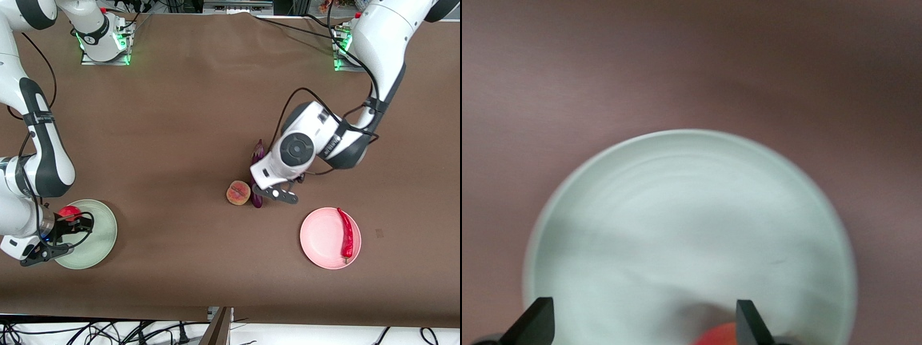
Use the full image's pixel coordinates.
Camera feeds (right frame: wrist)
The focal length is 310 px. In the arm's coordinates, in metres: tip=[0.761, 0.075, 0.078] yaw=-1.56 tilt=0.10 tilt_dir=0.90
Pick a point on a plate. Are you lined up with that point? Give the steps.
Plate: at (682, 224)
Going straight down, the gripper lands at: (660, 265)
Offset right in the picture ≈ 0.016 m
Offset up in the picture ≈ 0.032 m
Picture right, in the arm's axes = (cos(yaw), sin(yaw)) = (cos(-1.56), sin(-1.56)) = (0.011, -1.000)
Picture up, in the arm's axes = (-sin(yaw), cos(yaw)) = (1.000, 0.011)
Move = offset right × picture right + offset up × picture up = 0.016 × (0.011, -1.000) + 0.032 × (1.000, 0.011) = (0.032, -0.016) m
Goal = tip + move = (0.761, 0.075) + (0.032, -0.016) = (0.793, 0.059) m
Length of the move = √(0.032² + (-0.016)²) = 0.036 m
Lined up (within 0.02 m)? 0.036 ≥ 0.02, so no
